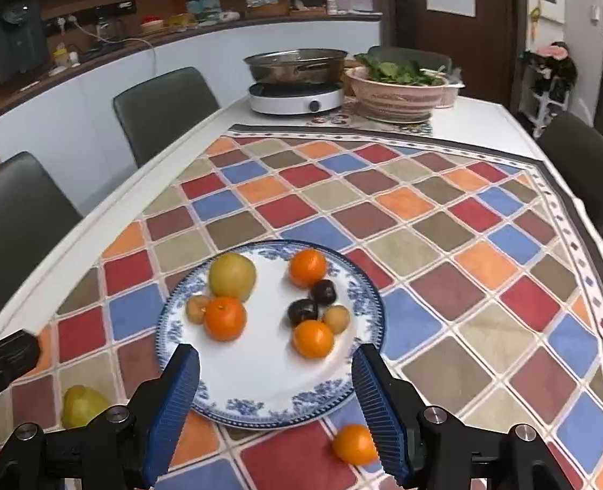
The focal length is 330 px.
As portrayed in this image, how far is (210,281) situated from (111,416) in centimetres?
24.6

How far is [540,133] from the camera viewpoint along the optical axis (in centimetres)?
151.3

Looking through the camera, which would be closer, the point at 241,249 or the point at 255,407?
the point at 255,407

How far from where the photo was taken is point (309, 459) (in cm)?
20.7

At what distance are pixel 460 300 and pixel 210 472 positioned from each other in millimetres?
284

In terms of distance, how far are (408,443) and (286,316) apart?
247 mm

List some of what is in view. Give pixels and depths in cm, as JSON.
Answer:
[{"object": "blue-and-white plate", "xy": [271, 418], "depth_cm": 22.3}, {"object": "loose orange", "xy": [355, 443], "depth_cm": 19.4}]

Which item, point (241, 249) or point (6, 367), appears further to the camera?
point (241, 249)

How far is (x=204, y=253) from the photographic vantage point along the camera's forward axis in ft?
1.289

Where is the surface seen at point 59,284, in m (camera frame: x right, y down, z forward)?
(-0.329, 0.050, 0.361)

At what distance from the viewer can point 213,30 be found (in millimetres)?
1509

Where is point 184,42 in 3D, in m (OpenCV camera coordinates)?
(-0.537, -0.987, 1.299)

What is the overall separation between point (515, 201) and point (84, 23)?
177.5 cm

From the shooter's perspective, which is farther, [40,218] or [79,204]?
[79,204]

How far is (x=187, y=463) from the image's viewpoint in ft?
0.664

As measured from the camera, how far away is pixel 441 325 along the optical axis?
29.3cm

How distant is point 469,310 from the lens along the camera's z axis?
0.997 ft

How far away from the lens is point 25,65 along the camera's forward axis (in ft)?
2.644
